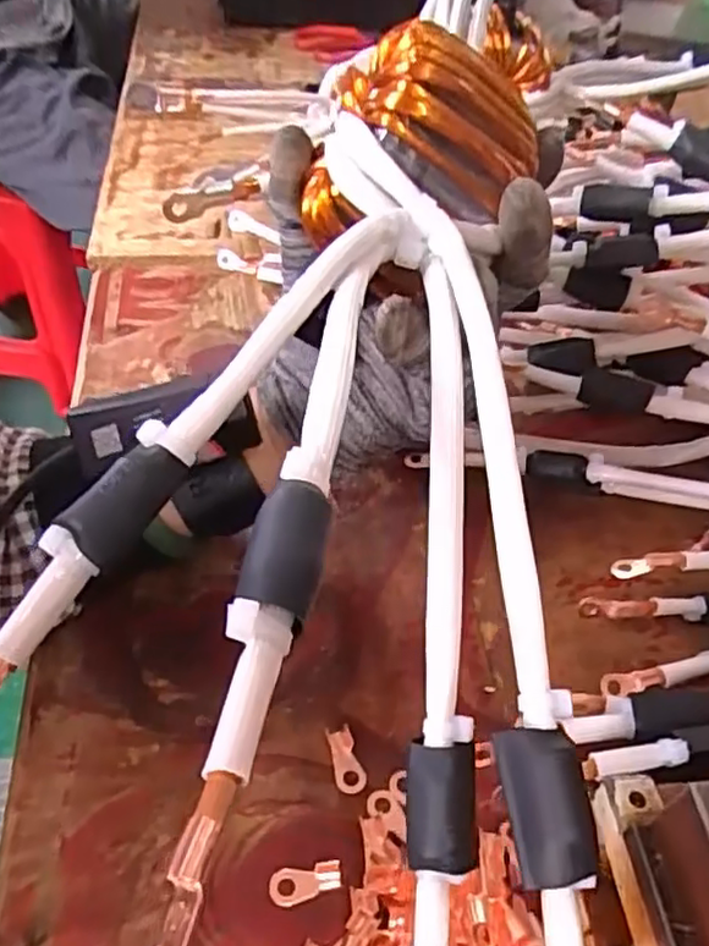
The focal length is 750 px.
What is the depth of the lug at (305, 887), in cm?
26.3
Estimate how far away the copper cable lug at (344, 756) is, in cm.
29.7
